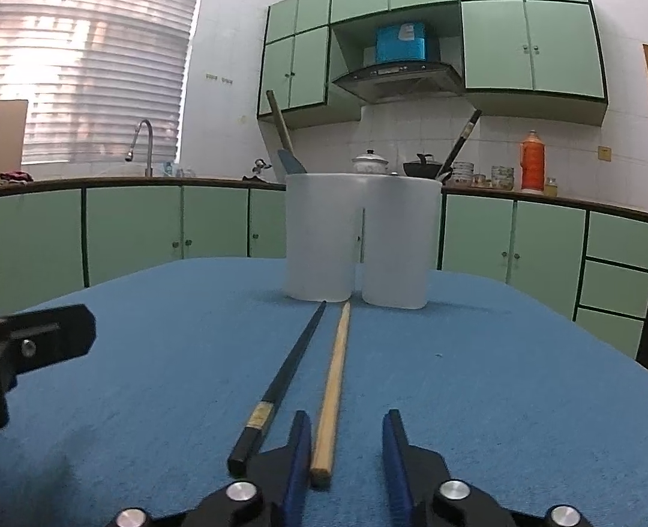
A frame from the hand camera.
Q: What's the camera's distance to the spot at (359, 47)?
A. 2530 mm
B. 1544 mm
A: A.
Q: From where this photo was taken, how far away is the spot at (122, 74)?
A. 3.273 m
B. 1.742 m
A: B.
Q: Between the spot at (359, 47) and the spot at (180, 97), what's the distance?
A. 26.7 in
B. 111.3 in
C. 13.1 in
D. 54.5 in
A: D.
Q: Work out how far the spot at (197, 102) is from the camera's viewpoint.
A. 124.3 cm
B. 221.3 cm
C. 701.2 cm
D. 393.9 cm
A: B.
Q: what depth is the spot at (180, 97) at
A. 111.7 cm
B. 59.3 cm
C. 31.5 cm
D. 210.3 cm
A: D.
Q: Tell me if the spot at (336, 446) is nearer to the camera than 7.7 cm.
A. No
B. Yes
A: A.
